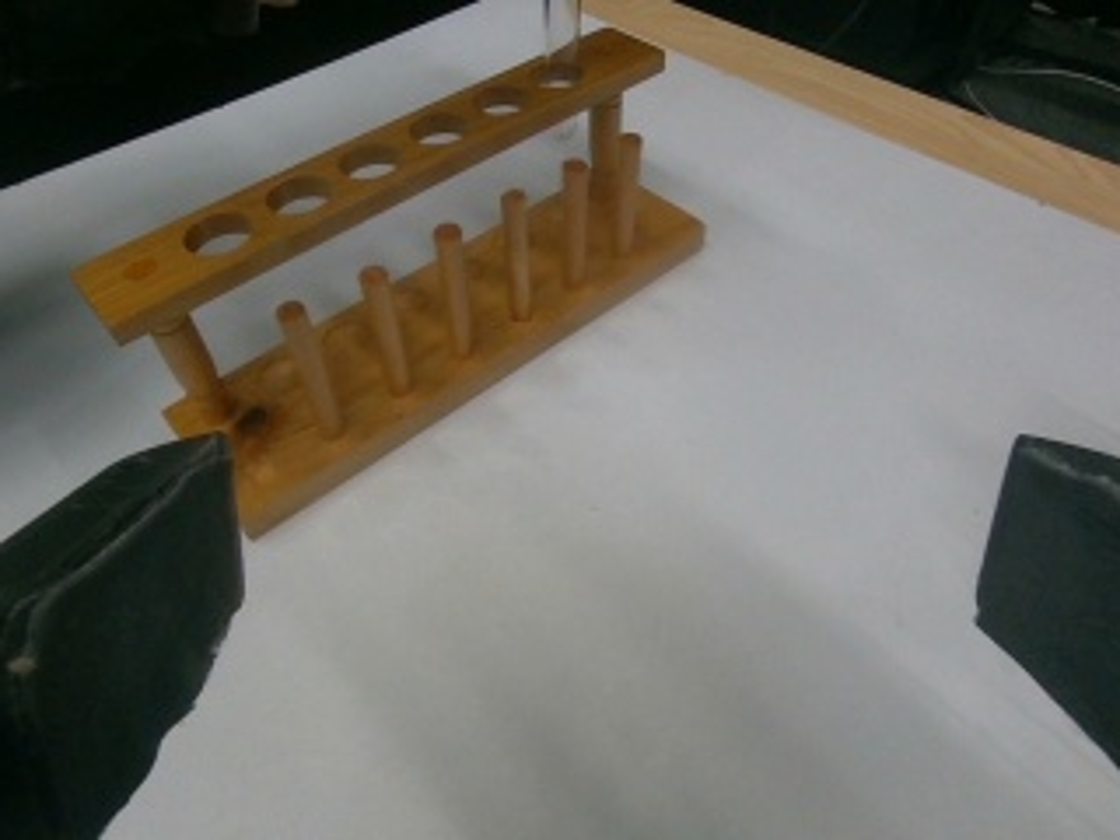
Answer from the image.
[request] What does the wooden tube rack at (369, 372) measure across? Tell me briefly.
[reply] About 4.1 inches, judging by the image.
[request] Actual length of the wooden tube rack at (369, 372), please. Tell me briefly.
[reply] About 8.4 inches.
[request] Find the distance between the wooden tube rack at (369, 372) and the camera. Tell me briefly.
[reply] Its depth is about 11.9 inches.
